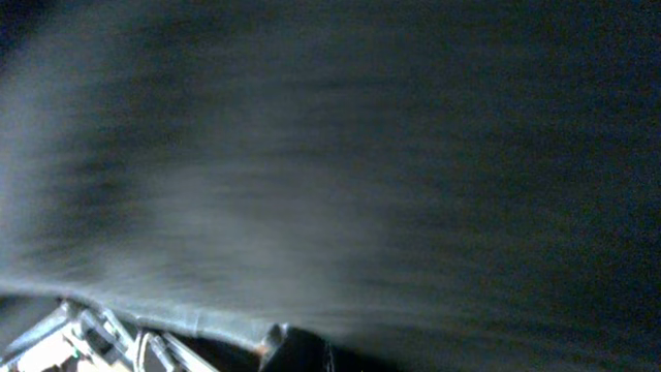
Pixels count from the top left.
**Depth reading at the spot at pixel <554, 78>?
A. 0.020 m
B. 0.047 m
C. 0.072 m
D. 0.030 m**
B. 0.047 m

**From the camera, how far is the spot at pixel <543, 305>?
A. 0.038 m
B. 0.059 m**
B. 0.059 m

**i need the depth for the spot at pixel <531, 299>
A. 0.126 m
B. 0.059 m
C. 0.268 m
D. 0.028 m**
B. 0.059 m

**Give the 3D distance separating the spot at pixel <531, 299> and the spot at pixel <554, 78>.
A. 0.072 m
B. 0.259 m
C. 0.137 m
D. 0.038 m**
D. 0.038 m

**How far into the scene is the spot at pixel <614, 74>, counting from the camera?
A. 0.045 m
B. 0.024 m**
A. 0.045 m

**please estimate depth for the spot at pixel <607, 72>
A. 0.093 m
B. 0.045 m
C. 0.064 m
D. 0.134 m**
B. 0.045 m

**Quick one: depth of the spot at pixel <585, 322>?
A. 0.020 m
B. 0.057 m
C. 0.034 m**
B. 0.057 m

**What's the range from the camera to the spot at pixel <555, 304>?
A. 0.192 m
B. 0.058 m
C. 0.106 m**
B. 0.058 m

